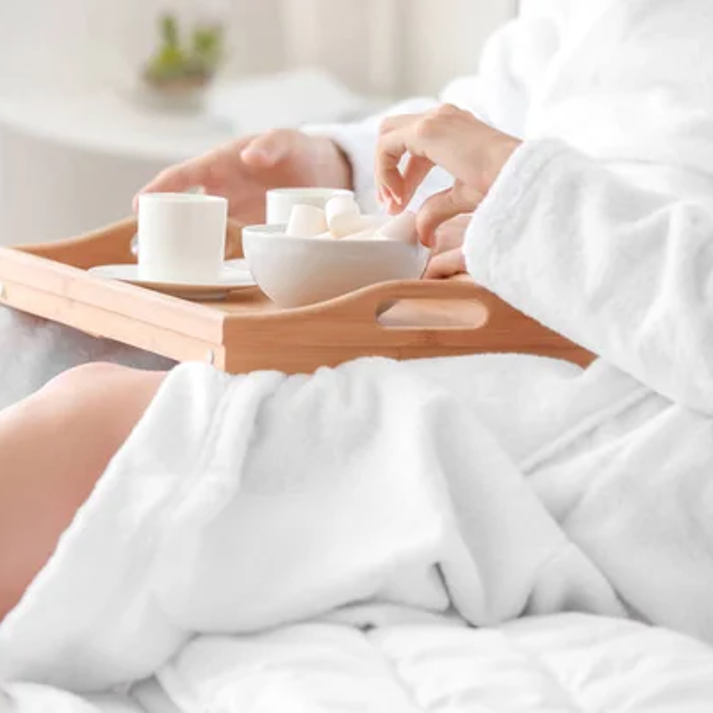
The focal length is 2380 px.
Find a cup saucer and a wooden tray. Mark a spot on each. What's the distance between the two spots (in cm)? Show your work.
Cup saucer: at (184, 287), depth: about 179.2 cm
Wooden tray: at (259, 321), depth: about 155.8 cm
Difference in the image plane: about 6.3 cm
Depth difference = 179.2 - 155.8 = 23.4 cm
Distance = sqrt(difference in the image plane^2 + depth difference^2) = sqrt(6.3^2 + 23.4^2) = 24.2 cm
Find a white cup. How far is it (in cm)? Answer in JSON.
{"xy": [180, 236], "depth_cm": 183.0}
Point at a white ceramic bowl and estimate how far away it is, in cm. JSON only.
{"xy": [325, 264], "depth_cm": 169.7}
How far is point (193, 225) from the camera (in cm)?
183.1
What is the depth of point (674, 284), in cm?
154.0
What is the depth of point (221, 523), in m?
1.490
